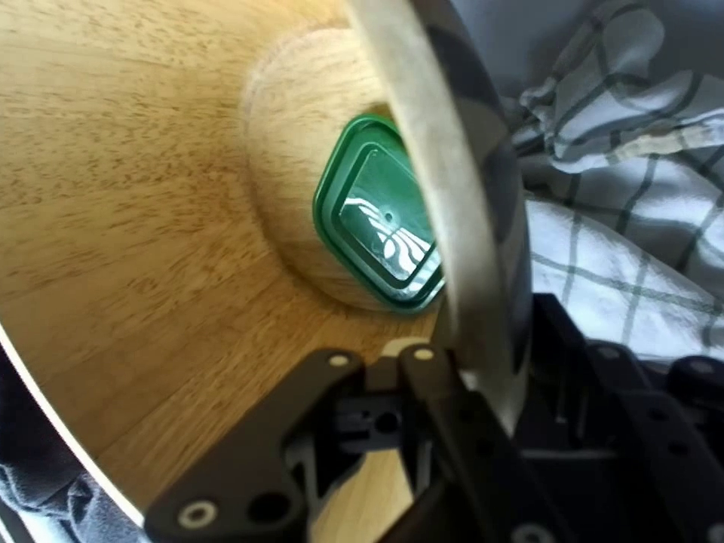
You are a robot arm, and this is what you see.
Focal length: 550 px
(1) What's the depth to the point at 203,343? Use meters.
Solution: Depth: 0.256 meters.
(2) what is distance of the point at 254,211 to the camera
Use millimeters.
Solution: I'd estimate 302 millimeters.
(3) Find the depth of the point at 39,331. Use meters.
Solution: 0.224 meters from the camera.
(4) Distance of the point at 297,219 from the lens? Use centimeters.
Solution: 29.1 centimeters.
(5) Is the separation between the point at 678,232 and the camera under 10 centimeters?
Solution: No.
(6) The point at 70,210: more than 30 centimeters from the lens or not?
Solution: No.
